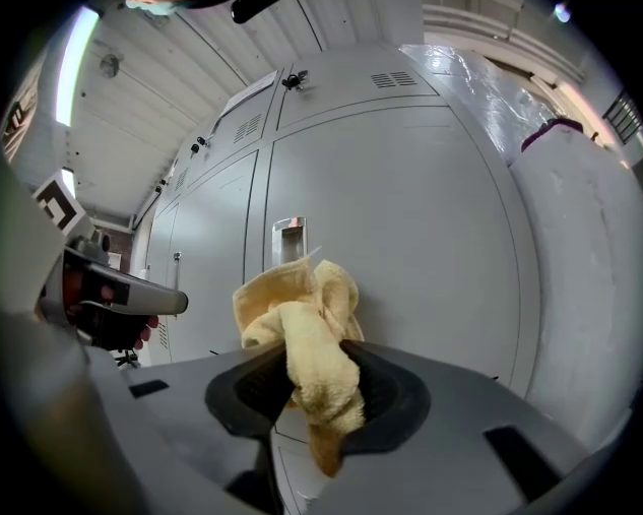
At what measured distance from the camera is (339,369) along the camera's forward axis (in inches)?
2.72

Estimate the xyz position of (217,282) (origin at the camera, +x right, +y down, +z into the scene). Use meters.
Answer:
(-0.147, 0.035, 0.192)

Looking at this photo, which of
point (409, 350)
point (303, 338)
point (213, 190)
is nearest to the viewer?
point (303, 338)

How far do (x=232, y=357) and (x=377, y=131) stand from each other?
0.801 ft

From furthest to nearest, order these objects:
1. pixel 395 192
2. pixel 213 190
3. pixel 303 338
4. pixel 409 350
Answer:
pixel 213 190, pixel 395 192, pixel 409 350, pixel 303 338

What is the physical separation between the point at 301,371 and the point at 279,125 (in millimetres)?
324

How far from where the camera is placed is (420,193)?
0.123 m

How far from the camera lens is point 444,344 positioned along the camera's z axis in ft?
0.316

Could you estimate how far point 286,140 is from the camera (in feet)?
0.636

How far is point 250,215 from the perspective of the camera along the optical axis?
0.188 metres

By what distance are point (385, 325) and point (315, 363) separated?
0.237ft

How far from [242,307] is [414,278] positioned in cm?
14.7

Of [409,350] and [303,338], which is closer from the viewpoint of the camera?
[303,338]

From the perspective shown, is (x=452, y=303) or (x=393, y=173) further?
(x=393, y=173)

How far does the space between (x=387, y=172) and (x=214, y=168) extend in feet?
1.083

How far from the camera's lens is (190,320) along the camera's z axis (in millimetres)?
210

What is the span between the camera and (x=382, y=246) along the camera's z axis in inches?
5.05

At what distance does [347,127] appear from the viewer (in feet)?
0.532

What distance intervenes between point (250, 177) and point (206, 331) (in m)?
0.246

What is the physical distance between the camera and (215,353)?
0.177 m

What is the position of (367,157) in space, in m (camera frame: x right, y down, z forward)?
(0.049, -0.108, 0.146)

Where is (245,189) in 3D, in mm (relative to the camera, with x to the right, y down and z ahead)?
(-112, -101, 203)

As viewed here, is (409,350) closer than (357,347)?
No
